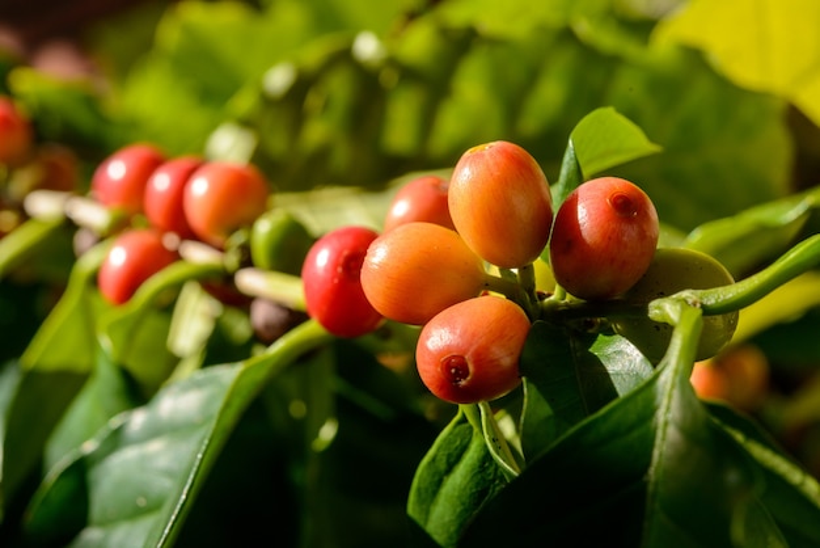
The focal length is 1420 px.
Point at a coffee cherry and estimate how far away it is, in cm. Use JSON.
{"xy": [501, 203], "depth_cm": 17.6}
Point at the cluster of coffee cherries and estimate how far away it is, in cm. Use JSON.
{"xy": [480, 264], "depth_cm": 18.5}
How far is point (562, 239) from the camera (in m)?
0.177
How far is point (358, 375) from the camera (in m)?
0.267
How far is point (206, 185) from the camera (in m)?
0.247
